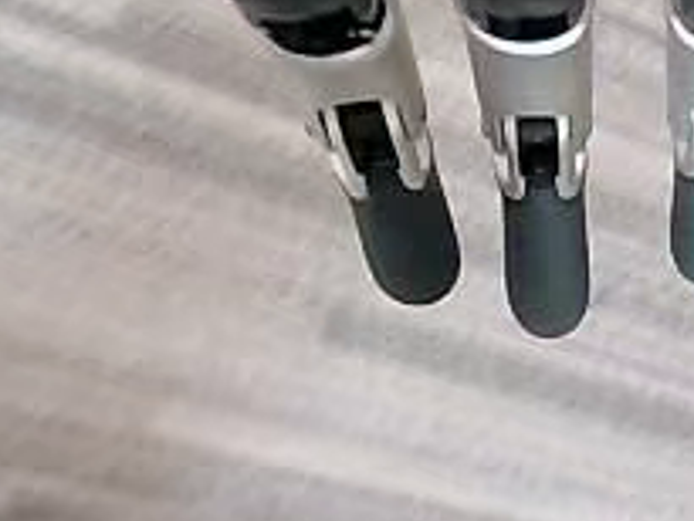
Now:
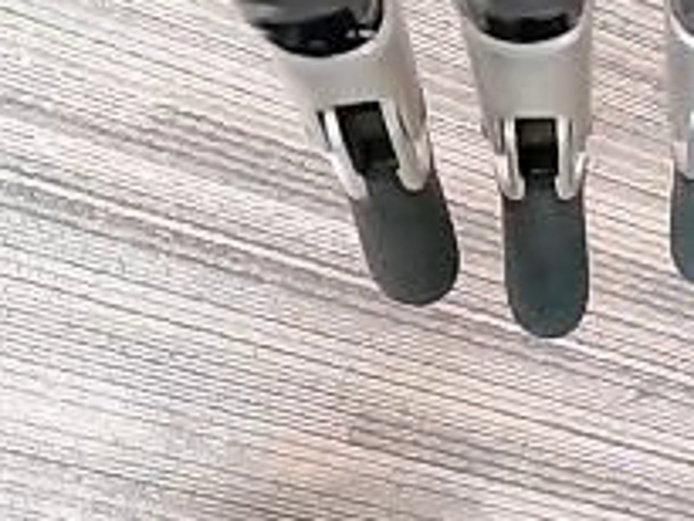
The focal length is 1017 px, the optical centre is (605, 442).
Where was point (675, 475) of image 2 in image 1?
[624, 379]
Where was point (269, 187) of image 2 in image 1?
[238, 95]
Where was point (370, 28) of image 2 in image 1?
on the gripper
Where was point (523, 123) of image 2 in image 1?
on the gripper
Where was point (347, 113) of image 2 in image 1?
on the gripper
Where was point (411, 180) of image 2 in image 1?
on the gripper
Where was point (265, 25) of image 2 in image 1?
on the gripper
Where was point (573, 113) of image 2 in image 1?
on the gripper
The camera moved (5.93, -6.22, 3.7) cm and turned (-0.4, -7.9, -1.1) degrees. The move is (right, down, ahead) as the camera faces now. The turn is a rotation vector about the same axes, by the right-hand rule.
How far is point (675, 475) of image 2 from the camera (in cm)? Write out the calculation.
Same point in image 1: (624, 379)
Lens distortion: small
Corrected for the turn = (624, 379) rotated by (0.4, 7.9, 1.1) degrees = (767, 373)
Disparity in y = 373 − 475 = -102 px
Pixels from centre = 373 − 442 = -69 px
Depth = (focal length × move down − pixels from centre × move ahead) ÷ disparity = (1017 × (-6.22) − (-69) × 3.7) ÷ (-102) = (-6325.74 − (-255.3)) ÷ (-102) = -6070.44 ÷ (-102) = 59.5 cm
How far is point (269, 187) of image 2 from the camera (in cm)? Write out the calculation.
Same point in image 1: (238, 95)
Lens distortion: small
Corrected for the turn = (238, 95) rotated by (0.4, 7.9, 1.1) degrees = (396, 95)
Disparity in x = 396 − 269 = 127 px
Pixels from centre = 396 − 605 = -209 px
Depth = (focal length × move right − pixels from centre × move ahead) ÷ disparity = (1017 × 5.93 − (-209) × 3.7) ÷ 127 = (6030.81 − (-773.3)) ÷ 127 = 6804.11 ÷ 127 = 53.6 cm
